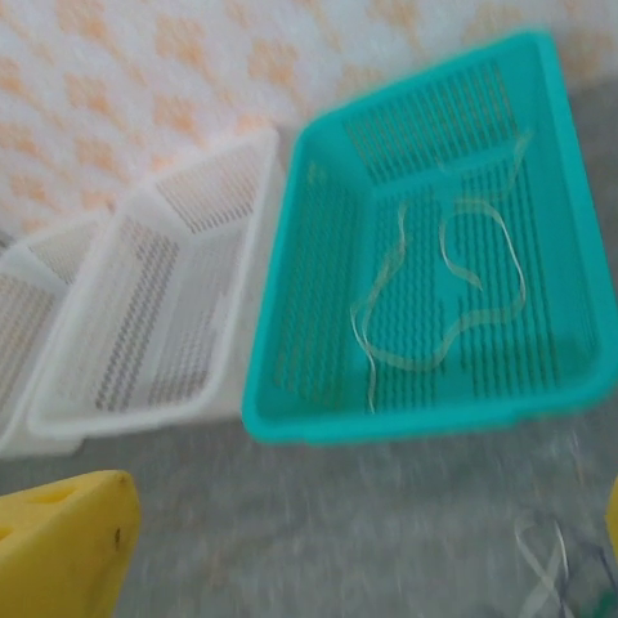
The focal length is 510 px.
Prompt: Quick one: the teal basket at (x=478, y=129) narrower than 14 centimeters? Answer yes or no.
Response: no

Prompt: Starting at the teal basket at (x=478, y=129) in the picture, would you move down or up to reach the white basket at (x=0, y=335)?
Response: down

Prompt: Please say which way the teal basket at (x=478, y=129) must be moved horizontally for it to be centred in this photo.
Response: left

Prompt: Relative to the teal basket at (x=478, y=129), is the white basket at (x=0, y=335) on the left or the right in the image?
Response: left

